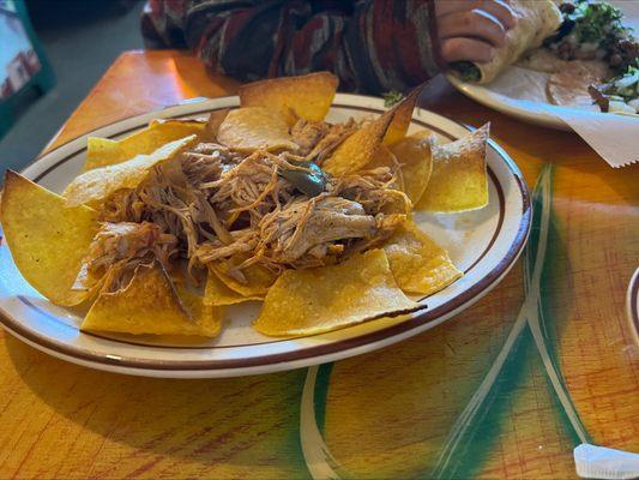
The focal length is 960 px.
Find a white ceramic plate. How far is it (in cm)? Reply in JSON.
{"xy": [508, 105], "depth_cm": 68.6}
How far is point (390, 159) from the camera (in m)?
0.604
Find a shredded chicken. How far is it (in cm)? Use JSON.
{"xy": [246, 211], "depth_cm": 56.9}
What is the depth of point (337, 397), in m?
0.487
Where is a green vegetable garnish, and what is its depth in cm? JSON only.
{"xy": [306, 178], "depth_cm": 56.6}
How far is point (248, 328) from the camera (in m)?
0.509
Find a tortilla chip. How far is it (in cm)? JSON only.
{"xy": [332, 297], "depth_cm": 51.3}
